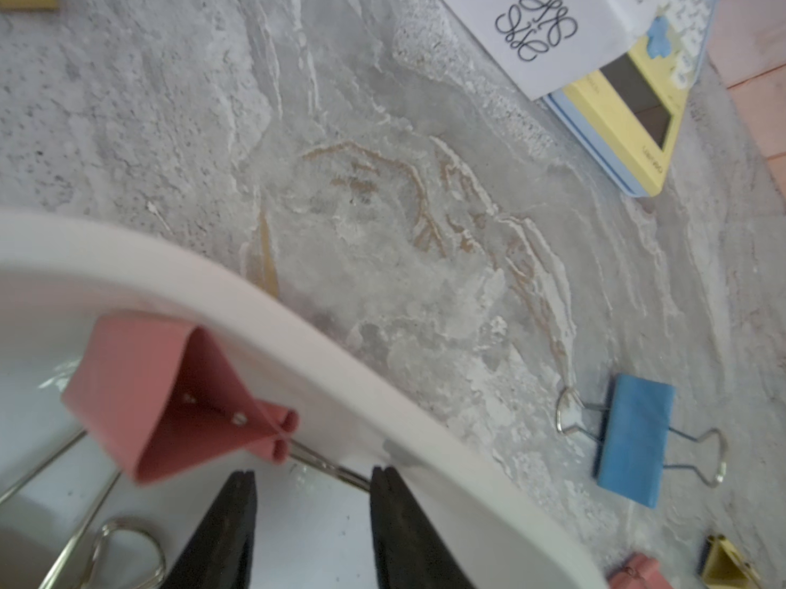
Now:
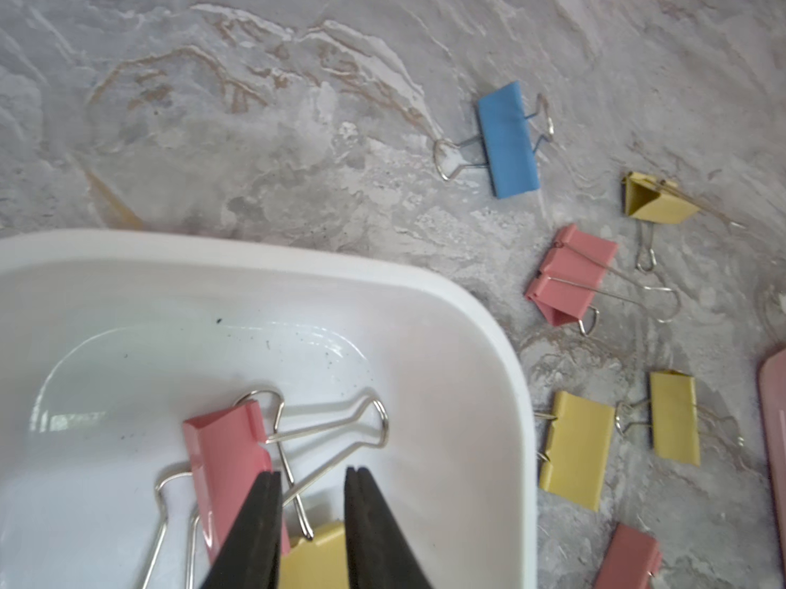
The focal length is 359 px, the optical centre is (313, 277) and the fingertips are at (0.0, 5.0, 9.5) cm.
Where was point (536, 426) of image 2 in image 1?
out of view
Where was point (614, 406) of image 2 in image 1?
out of view
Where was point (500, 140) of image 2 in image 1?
[630, 430]
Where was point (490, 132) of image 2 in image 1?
[620, 414]
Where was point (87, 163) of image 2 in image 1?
[267, 206]
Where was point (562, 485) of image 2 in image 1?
out of view
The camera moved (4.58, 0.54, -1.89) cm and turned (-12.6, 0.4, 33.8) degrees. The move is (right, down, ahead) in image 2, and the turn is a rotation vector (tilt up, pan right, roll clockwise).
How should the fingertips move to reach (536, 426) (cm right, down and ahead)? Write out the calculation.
In image 1: out of view, so can't triangulate
Estimated depth ≈ 19.3 cm
Right of the camera ≈ 12.1 cm
Down from the camera ≈ 7.5 cm
Offset = (right, down, depth) - fingertips = (12.1, 7.5, 19.3) - (0.0, 5.0, 9.5) = (12.1, 2.5, 9.8) cm
Is that point where the fingertips would close? no
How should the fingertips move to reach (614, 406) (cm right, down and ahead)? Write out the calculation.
In image 1: out of view, so can't triangulate
Estimated depth ≈ 22.0 cm
Right of the camera ≈ 18.6 cm
Down from the camera ≈ 7.4 cm
Offset = (right, down, depth) - fingertips = (18.6, 7.4, 22.0) - (0.0, 5.0, 9.5) = (18.6, 2.4, 12.5) cm
Is that point where the fingertips would close? no
